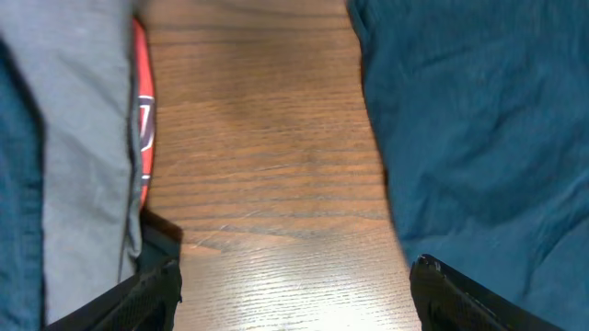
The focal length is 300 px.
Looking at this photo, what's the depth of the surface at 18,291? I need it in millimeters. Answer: about 222 millimetres
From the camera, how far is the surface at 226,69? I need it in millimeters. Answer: about 281 millimetres
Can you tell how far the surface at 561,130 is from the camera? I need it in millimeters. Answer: about 295 millimetres
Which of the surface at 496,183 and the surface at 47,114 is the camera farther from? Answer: the surface at 496,183
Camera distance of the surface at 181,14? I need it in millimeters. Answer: about 281 millimetres
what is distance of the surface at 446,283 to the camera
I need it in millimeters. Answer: about 74 millimetres
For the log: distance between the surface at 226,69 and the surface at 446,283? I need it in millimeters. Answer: about 261 millimetres
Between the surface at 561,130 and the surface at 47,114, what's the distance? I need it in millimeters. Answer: about 469 millimetres
